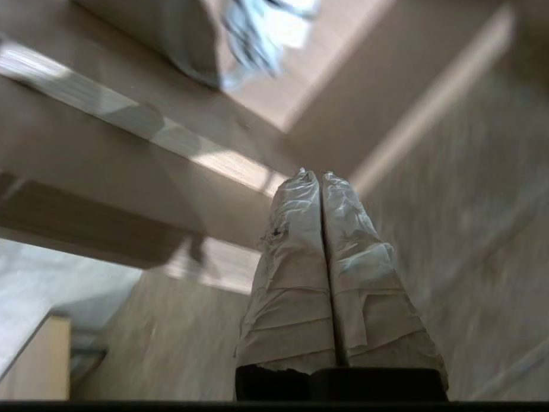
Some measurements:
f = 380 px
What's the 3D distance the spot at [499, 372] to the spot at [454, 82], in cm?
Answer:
23 cm
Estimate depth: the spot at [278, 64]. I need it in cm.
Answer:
36 cm
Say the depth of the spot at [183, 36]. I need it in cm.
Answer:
32 cm
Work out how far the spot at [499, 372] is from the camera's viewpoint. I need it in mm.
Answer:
293 mm
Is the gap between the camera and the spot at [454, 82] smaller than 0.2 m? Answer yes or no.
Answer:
No
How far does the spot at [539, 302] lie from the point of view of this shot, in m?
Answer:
0.29 m
